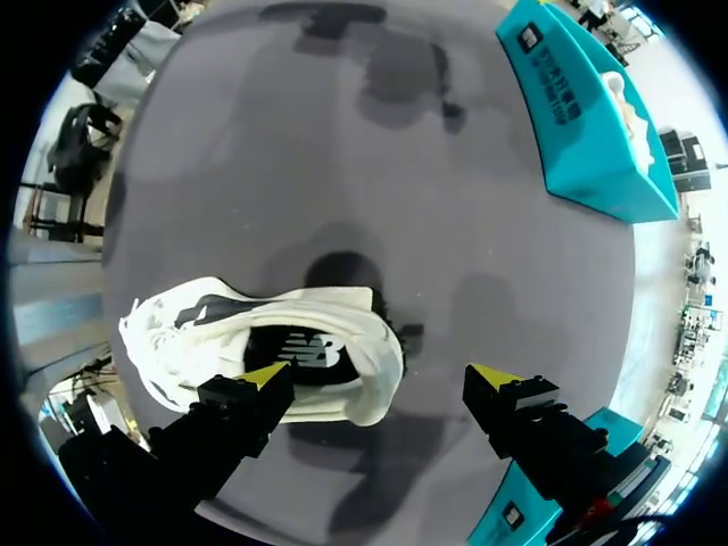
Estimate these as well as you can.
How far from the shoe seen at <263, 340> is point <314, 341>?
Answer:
~4.3 cm
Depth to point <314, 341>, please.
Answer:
Its depth is about 17.8 cm.
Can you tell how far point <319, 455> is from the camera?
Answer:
22.4 cm, roughly.
